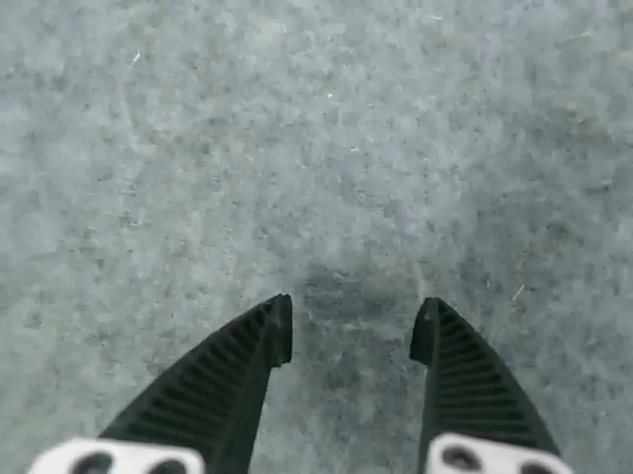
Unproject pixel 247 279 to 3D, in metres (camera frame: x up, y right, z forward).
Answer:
(-0.014, -0.026, 0.143)

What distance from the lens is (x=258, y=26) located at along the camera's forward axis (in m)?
0.158

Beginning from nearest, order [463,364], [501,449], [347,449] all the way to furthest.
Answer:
[501,449] < [463,364] < [347,449]

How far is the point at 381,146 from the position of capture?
0.488 feet

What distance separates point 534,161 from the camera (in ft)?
0.481

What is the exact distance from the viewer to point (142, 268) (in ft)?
0.475

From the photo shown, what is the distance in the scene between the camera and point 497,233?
143 mm

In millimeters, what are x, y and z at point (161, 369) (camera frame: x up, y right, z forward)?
(-41, -52, 140)

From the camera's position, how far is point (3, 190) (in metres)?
0.151

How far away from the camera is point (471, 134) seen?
14.9 cm

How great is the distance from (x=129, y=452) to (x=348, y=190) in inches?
3.89

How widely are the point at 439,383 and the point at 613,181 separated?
0.324 ft

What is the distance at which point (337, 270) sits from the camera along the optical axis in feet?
0.468

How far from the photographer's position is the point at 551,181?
0.145 m

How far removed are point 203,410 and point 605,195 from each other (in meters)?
0.136

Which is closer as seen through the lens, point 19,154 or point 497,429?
point 497,429

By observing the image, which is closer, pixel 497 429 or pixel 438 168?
pixel 497 429

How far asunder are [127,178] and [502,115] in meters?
0.127

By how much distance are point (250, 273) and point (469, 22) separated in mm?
114

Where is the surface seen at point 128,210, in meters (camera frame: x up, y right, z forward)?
(0.009, -0.066, 0.148)

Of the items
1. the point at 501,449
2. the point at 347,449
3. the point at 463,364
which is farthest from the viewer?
the point at 347,449

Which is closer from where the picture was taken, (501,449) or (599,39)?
(501,449)

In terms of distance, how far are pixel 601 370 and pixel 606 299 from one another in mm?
22
